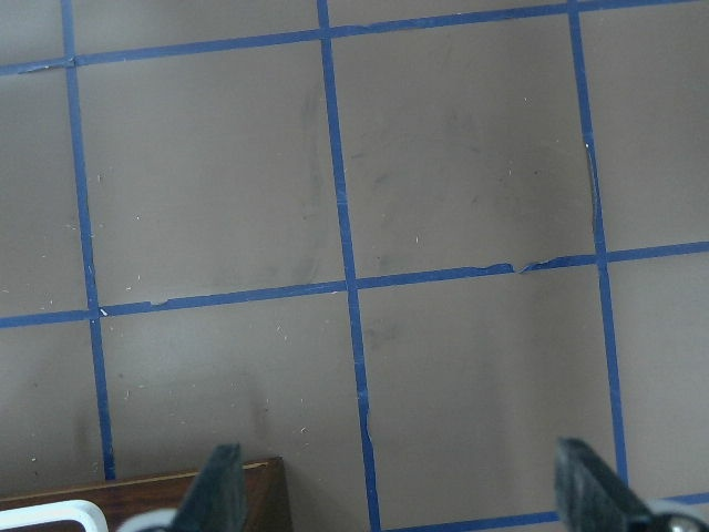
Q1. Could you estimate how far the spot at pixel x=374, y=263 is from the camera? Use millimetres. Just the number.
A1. 484

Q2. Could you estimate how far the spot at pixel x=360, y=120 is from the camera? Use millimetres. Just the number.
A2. 483

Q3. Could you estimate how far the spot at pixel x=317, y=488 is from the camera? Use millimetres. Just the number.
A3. 483

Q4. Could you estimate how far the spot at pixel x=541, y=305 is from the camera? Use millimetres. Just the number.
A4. 484

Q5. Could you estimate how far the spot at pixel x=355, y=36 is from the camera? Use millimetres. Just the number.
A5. 482

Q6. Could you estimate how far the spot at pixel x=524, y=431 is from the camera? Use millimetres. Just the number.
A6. 485

